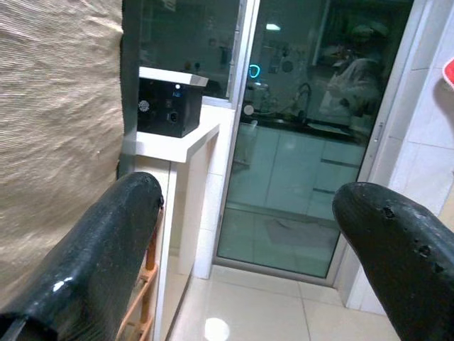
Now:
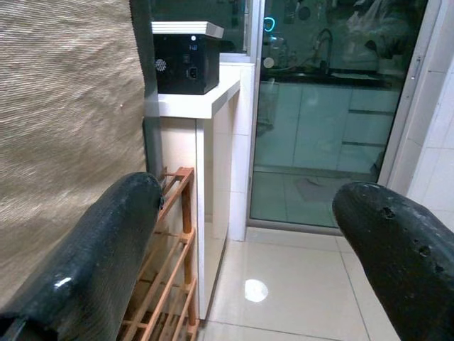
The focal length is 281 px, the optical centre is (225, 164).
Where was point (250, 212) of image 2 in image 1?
[218, 249]
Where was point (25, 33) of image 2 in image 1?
[18, 96]
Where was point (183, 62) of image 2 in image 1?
[165, 106]
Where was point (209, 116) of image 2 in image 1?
[184, 161]
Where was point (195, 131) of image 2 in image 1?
[168, 172]
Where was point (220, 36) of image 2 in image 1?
[204, 85]
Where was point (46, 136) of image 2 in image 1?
[21, 184]
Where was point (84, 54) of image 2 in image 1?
[70, 109]
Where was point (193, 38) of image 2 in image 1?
[177, 86]
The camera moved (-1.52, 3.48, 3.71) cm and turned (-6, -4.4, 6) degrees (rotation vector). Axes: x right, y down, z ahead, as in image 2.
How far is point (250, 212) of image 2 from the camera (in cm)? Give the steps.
Match in image 1: (218, 249)
Lens distortion: small
Without the rotation = (218, 249) rotated by (6, 4.4, -6) degrees = (247, 217)
Parallax in y = 217 - 212 = 5 px, too small to triangulate
Depth by eye ≈ 145.8 cm
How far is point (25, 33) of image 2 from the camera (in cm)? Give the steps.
Match in image 1: (18, 96)
Lens distortion: small
Without the rotation = (18, 96) rotated by (6, 4.4, -6) degrees = (38, 89)
Parallax in y = 89 - 33 = 56 px
Pixels from centre = 89 - 164 = -75 px
Depth = (focal length · move down - pixels from centre · move ahead) / parallax = (281 · 3.48 - (-75) · 3.71) / 56 = (977.88 - (-278.25)) / 56 = 1256.13 / 56 = 22.4 cm
